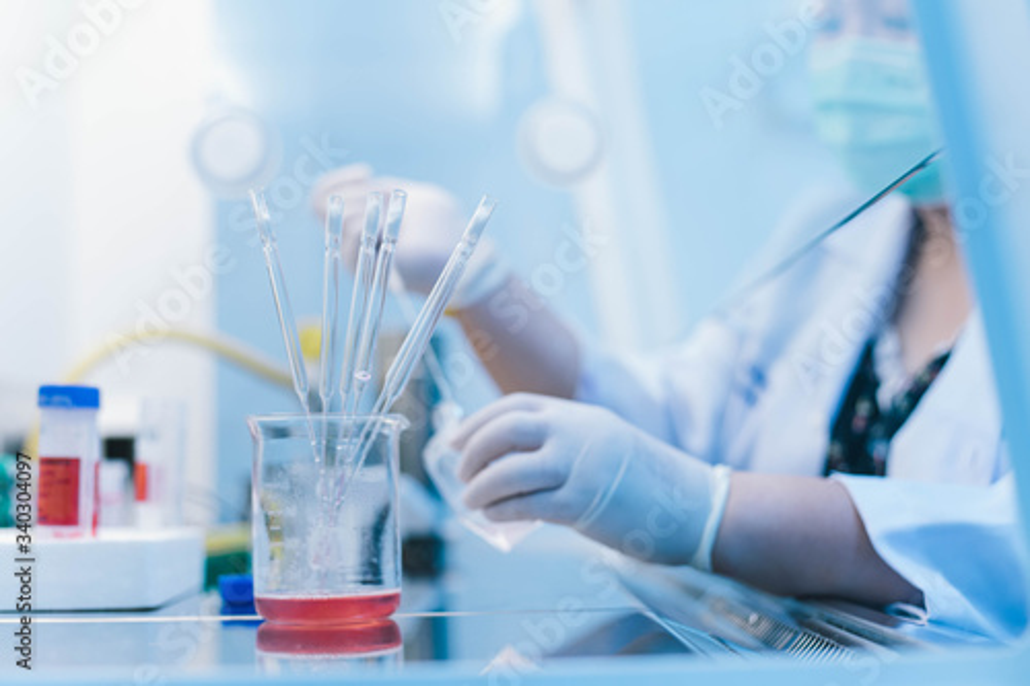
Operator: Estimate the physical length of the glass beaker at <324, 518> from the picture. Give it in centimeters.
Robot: 10.5
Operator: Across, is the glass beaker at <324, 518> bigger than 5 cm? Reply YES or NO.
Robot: YES.
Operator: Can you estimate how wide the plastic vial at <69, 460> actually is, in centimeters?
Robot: 3.5
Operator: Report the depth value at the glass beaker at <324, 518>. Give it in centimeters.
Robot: 76.9
